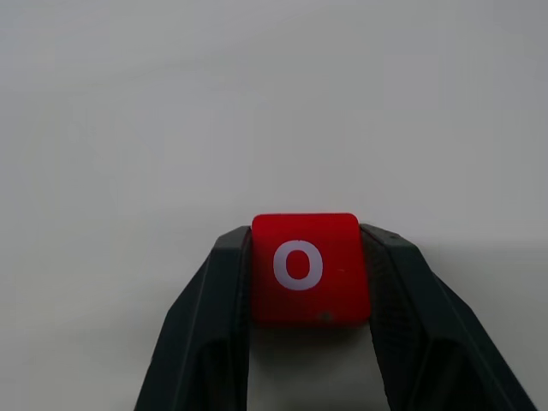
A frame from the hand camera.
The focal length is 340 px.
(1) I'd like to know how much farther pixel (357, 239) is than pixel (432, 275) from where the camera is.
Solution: 2.4 centimetres
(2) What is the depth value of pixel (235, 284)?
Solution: 6.6 centimetres
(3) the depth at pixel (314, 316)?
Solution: 8.3 centimetres
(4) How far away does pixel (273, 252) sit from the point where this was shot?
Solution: 8.9 centimetres
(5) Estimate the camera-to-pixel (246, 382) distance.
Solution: 7.1 centimetres
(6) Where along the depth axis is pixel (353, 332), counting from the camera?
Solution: 9.9 centimetres
